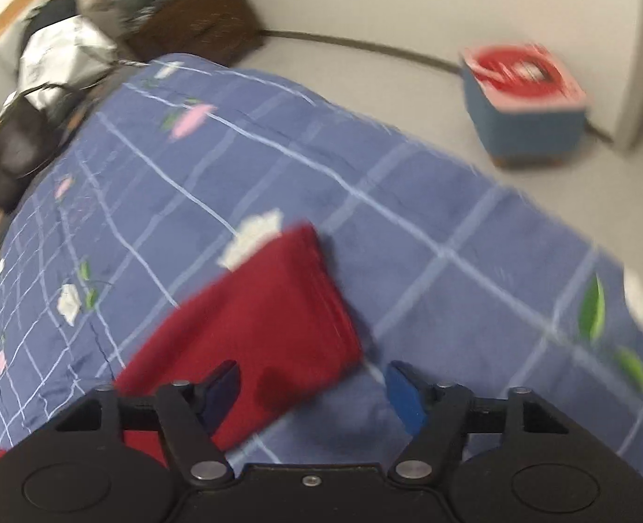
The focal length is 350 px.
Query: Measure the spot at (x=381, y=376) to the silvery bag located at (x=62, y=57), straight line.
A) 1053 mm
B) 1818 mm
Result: A)
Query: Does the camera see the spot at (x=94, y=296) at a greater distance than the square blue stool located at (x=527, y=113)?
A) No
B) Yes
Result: A)
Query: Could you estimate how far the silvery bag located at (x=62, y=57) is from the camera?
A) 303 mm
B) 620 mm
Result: B)
